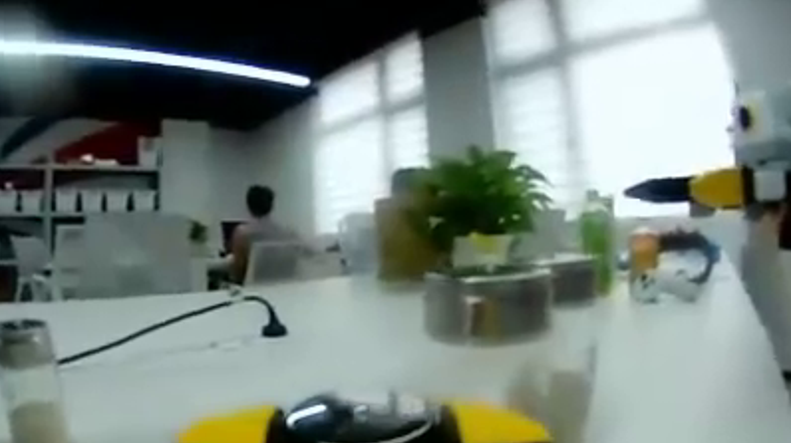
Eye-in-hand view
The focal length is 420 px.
Question: Would pushing the green bottle at (599, 209) to the left, as seen from the camera, move it toward the potted plant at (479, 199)?
Answer: yes

Question: Starting above the green bottle at (599, 209), does the gripper need to move right in the image to reach the potted plant?
Answer: no

